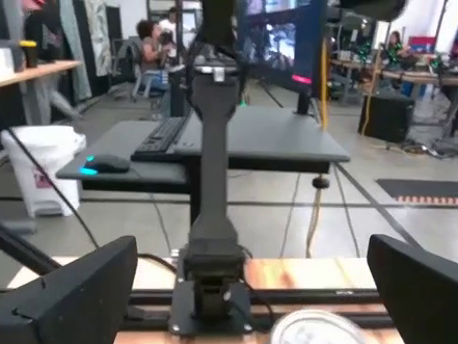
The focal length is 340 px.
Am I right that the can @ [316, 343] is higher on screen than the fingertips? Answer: No.
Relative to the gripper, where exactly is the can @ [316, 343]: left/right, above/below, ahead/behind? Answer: 1.6 in to the right / 3.5 in down / 1.9 in forward.
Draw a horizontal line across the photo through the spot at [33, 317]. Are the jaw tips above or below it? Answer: Above.
